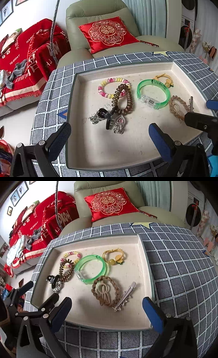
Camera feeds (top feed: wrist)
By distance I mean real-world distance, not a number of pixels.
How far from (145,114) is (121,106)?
5.0 cm

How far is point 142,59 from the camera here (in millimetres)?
306

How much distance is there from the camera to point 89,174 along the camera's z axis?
9.5 cm

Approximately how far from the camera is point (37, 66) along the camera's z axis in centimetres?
54.9

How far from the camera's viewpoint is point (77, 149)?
0.12 meters

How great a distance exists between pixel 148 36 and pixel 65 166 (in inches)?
39.86

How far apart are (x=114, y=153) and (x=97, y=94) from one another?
0.13 meters

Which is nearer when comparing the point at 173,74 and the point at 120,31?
the point at 173,74

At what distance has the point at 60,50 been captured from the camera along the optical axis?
92.3cm

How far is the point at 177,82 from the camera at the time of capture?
8.07 inches

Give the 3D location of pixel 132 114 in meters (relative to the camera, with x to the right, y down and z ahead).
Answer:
(0.044, 0.047, 0.160)

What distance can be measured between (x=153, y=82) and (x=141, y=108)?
0.07m

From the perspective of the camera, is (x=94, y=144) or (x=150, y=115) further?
(x=150, y=115)

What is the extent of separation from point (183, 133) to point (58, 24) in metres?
1.63

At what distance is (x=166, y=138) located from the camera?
0.07 metres

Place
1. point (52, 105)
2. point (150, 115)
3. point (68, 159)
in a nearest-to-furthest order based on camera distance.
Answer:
point (68, 159)
point (150, 115)
point (52, 105)

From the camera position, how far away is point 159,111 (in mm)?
155

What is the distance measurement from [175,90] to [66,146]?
253mm

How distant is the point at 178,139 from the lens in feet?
0.36

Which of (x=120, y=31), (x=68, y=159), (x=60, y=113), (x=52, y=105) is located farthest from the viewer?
(x=120, y=31)

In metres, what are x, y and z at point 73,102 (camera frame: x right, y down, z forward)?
(-0.071, 0.026, 0.173)

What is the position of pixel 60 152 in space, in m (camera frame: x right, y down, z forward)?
(-0.090, 0.116, 0.123)
